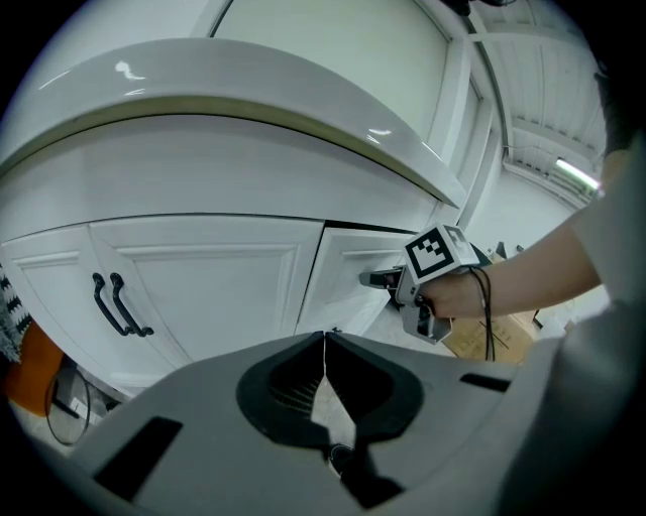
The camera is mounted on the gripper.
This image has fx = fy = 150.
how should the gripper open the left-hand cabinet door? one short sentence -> Grip its handle firmly and pull the door outward slowly so it can swing on its hinge.
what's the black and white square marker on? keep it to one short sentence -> It's on the handheld gripper device that the person is holding.
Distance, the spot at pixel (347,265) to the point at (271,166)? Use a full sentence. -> A straight line from the spot at pixel (347,265) to the point at (271,166) would be 202 mm long.
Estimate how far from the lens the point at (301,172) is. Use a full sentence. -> Along the camera's viewing axis, the point at (301,172) is 150 mm out.
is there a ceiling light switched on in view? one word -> Yes
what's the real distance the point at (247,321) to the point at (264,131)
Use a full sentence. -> A string stretched from the point at (247,321) to the point at (264,131) would measure 280 mm.
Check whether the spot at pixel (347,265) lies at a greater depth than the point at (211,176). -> Yes.
